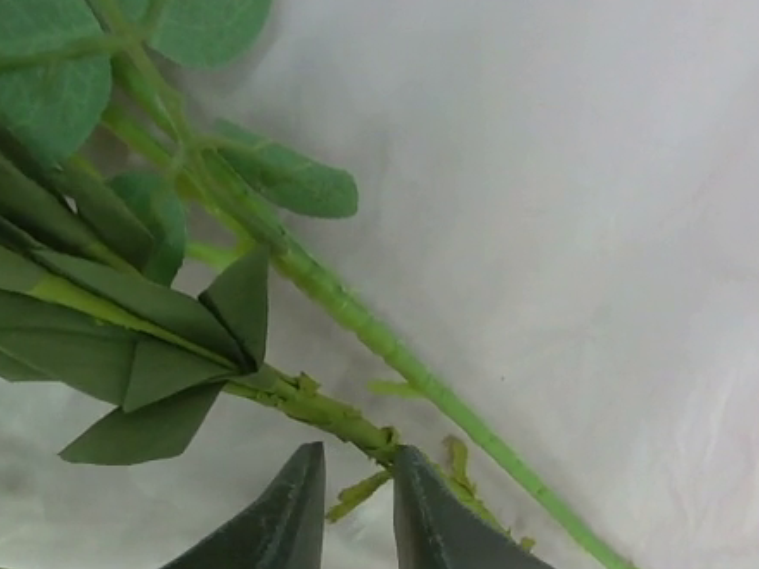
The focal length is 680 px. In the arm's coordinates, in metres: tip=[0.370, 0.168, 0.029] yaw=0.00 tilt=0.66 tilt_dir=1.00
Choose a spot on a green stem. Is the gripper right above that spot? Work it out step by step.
Green stem: pixel (337, 416)
Where the gripper would land: (349, 452)
Error right in the image ≈ -0.003 m
Error up in the image ≈ 0.011 m
Image right, in the arm's axes = (cos(yaw), sin(yaw)) = (cos(0.00), sin(0.00)) = (1.000, 0.000)
Image up, in the arm's axes = (-sin(yaw), cos(yaw)) = (0.000, 1.000)
Move = error right × image right + error up × image up = -0.003 × (1.000, 0.000) + 0.011 × (0.000, 1.000) = (-0.003, 0.011) m
Target = tip + move = (0.370, 0.168) + (-0.003, 0.011) = (0.367, 0.179) m
Distance to move = √((-0.003)² + 0.011²) = 0.011 m
Lined up (within 0.02 m)? 0.011 < 0.02, so yes
